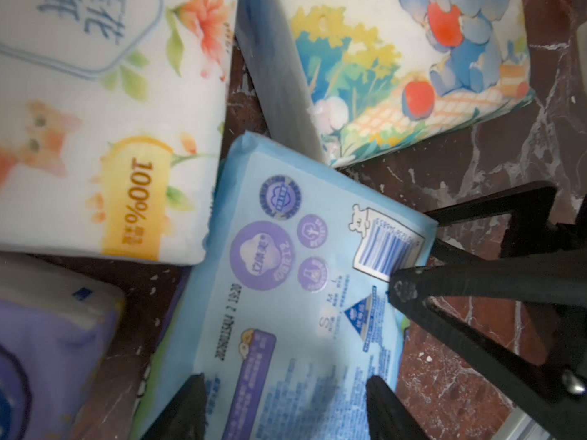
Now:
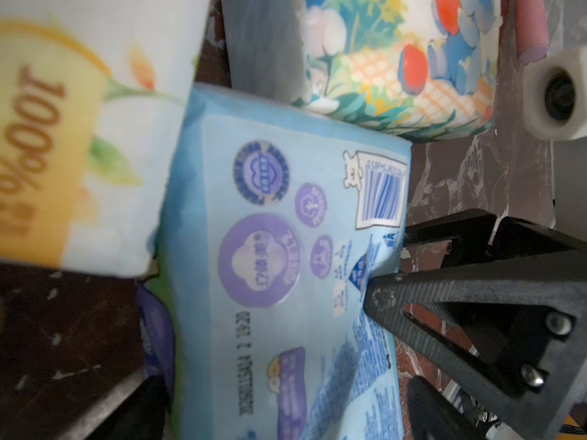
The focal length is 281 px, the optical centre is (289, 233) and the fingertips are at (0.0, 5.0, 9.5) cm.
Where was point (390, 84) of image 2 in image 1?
[398, 122]
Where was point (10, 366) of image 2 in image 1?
[131, 339]
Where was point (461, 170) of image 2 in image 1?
[525, 150]
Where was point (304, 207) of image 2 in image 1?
[305, 230]
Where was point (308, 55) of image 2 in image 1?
[322, 134]
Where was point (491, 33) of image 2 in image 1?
[508, 14]
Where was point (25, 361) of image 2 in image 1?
[139, 336]
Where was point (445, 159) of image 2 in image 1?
[498, 143]
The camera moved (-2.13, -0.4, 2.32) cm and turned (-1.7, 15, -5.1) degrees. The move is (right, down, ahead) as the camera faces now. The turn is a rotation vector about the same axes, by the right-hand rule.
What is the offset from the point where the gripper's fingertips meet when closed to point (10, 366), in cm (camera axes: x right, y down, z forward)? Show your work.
Match in image 1: (131, 339)
Lens distortion: small
Corrected for the turn = (131, 339) rotated by (1.7, -15, 5.1) degrees = (6, 331)
Disparity in y = 331 - 366 = -35 px
Pixels from centre = 331 - 233 = 98 px
Depth = (focal length * move down - pixels from centre * move ahead) / disparity = (281 * (-0.4) - 98 * 2.32) / (-35) = (-112.4 - 227.36) / (-35) = -339.76 / (-35) = 9.7 cm
Right of the camera ~ -9.7 cm
Down from the camera ~ 4.3 cm
Offset = (right, down, depth) - fingertips = (-9.7, 4.3, 9.7) - (0.0, 5.0, 9.5) = (-9.7, -0.7, 0.2) cm
Between the fingers? no
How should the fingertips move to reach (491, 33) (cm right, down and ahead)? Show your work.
Match in image 1: (508, 14)
Lens distortion: small
Corrected for the turn = (508, 14) rotated by (1.7, -15, 5.1) degrees = (426, 50)
Disparity in x = 426 - 491 = -65 px
Pixels from centre = 426 - 289 = 137 px
Depth = (focal length * move right - pixels from centre * move ahead) / disparity = (281 * (-2.13) - 137 * 2.32) / (-65) = (-598.53 - 317.84) / (-65) = -916.37 / (-65) = 14.1 cm
Right of the camera ~ 10.2 cm
Down from the camera ~ -9.4 cm
Offset = (right, down, depth) - fingertips = (10.2, -9.4, 14.1) - (0.0, 5.0, 9.5) = (10.2, -14.4, 4.6) cm
Between the fingers? no
